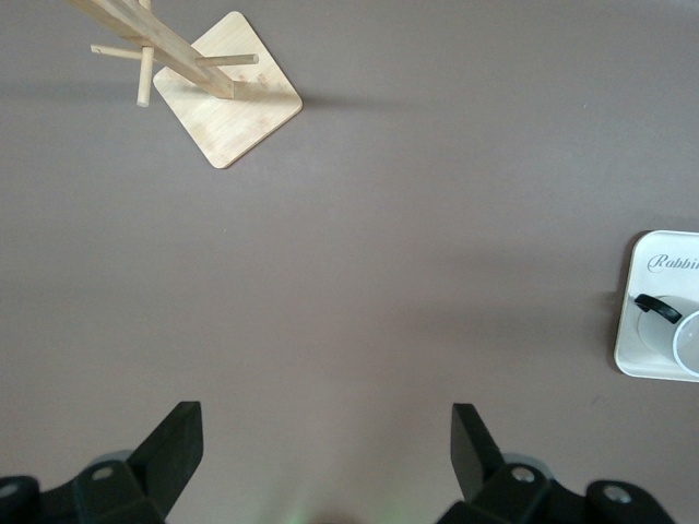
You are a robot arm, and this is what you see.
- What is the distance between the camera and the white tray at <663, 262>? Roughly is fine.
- 61 cm
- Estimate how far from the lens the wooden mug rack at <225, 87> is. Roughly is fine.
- 57 cm
